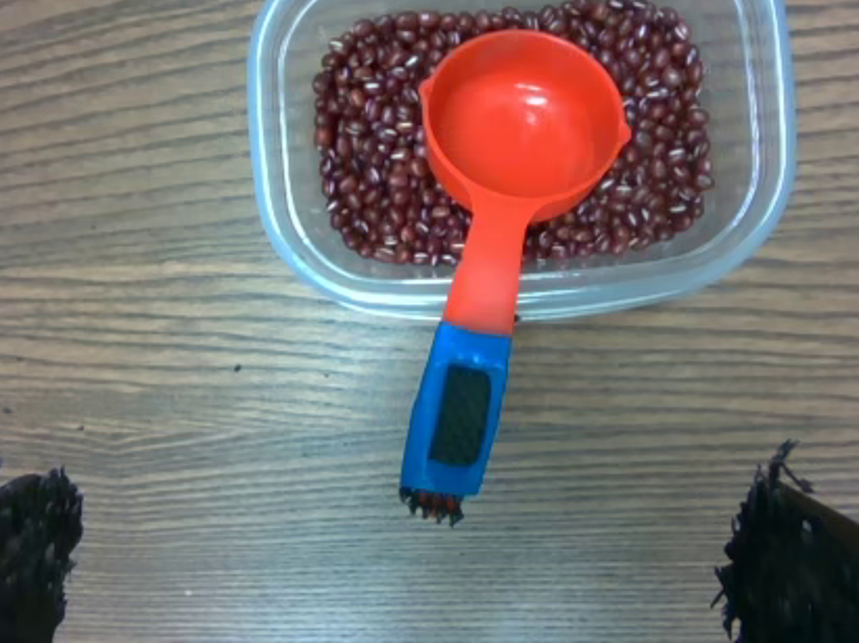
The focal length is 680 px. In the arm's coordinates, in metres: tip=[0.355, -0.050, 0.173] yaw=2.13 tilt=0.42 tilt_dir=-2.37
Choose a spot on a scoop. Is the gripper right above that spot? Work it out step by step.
Scoop: pixel (523, 101)
Going straight down, the gripper lands at: (444, 388)
Gap right in the picture ~ 0.024 m
Gap up in the picture ~ 0.090 m
Picture right, in the arm's axes = (cos(yaw), sin(yaw)) = (cos(2.13), sin(2.13)) = (-0.531, 0.848)
Picture up, in the arm's axes = (-sin(yaw), cos(yaw)) = (-0.848, -0.531)
Move = gap right * picture right + gap up * picture up = 0.024 * (-0.531, 0.848) + 0.090 * (-0.848, -0.531) = (-0.089, -0.027) m
Target = tip + move = (0.355, -0.050) + (-0.089, -0.027) = (0.266, -0.077) m
Distance to move = sqrt((-0.089)**2 + (-0.027)**2) = 0.093 m
Lined up (within 0.02 m)? 0.093 >= 0.02, so no
